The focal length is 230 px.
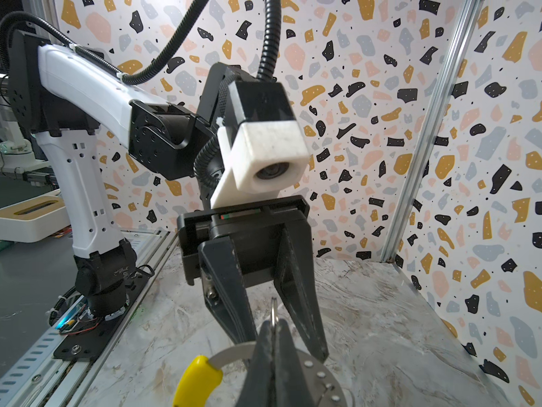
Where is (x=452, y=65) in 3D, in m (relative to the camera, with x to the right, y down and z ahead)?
(0.489, -0.347, 0.603)

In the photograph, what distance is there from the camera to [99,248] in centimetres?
40.2

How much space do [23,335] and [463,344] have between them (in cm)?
90.7

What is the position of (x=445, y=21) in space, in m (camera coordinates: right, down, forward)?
(0.462, -0.452, 0.591)

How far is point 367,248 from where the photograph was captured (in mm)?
820

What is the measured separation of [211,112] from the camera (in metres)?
0.211

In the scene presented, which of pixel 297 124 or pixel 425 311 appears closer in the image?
pixel 297 124

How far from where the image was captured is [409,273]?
72.8cm

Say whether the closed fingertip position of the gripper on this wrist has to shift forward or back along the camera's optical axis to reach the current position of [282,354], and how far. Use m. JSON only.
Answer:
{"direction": "back", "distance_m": 0.022}

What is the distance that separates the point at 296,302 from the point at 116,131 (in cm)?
25.4

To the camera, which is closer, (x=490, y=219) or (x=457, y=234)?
(x=490, y=219)

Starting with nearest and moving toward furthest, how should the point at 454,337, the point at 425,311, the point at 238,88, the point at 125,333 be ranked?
the point at 238,88 < the point at 125,333 < the point at 454,337 < the point at 425,311

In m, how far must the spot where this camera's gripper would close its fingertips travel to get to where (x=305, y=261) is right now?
0.068

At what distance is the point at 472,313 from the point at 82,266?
80.8 cm

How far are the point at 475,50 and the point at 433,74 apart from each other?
3.64 inches

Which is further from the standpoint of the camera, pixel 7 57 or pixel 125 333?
pixel 125 333

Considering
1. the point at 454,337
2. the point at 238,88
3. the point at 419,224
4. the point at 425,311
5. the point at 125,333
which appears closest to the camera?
the point at 238,88

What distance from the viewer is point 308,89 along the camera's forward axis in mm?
650

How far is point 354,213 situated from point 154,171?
0.677 meters

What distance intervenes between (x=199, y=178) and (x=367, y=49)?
636 millimetres

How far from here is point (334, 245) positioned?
0.817 meters

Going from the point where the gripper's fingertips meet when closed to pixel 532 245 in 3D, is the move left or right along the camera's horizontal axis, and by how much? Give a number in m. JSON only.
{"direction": "right", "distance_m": 0.486}

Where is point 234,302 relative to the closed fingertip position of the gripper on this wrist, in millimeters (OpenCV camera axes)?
(-22, 4, 39)

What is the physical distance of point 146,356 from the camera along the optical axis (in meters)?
0.414

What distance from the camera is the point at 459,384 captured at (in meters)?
0.430

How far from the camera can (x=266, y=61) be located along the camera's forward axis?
0.415ft

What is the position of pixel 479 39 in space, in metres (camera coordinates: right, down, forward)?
(0.516, -0.379, 0.552)
